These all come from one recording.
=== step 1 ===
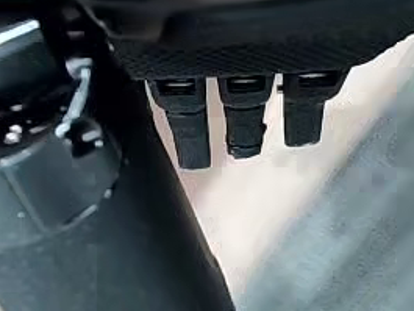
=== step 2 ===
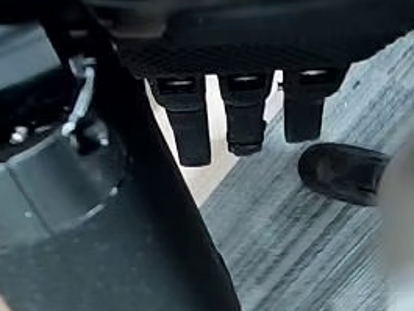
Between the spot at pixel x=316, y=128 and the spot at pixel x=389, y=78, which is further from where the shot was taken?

spot at pixel x=389, y=78

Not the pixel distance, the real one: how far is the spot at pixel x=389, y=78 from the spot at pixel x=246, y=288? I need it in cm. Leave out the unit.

33.0

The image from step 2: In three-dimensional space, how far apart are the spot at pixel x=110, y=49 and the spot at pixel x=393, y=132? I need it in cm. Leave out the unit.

58.9

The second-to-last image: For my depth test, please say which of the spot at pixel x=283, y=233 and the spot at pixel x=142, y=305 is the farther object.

spot at pixel x=283, y=233

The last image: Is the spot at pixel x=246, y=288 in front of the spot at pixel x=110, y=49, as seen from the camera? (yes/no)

No

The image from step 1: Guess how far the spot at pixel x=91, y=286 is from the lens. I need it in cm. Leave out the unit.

6.8

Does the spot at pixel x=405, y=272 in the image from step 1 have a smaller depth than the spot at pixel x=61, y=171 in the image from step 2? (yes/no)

No

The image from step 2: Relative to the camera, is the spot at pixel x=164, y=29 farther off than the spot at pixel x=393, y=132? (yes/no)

No

